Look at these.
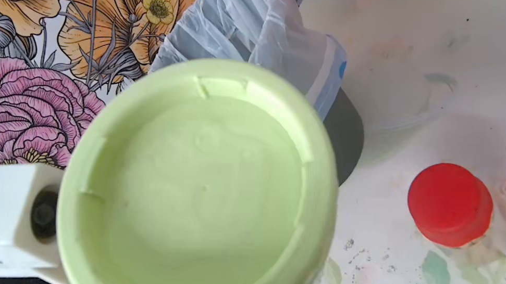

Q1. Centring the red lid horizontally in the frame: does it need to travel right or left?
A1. left

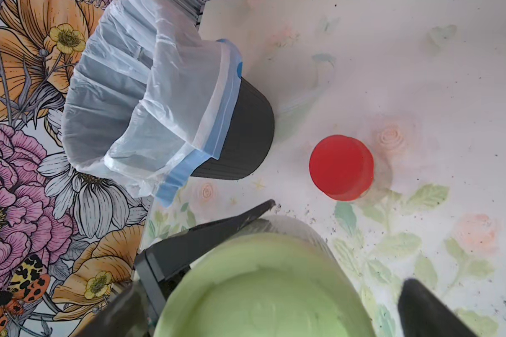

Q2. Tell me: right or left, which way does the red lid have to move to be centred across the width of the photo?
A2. left

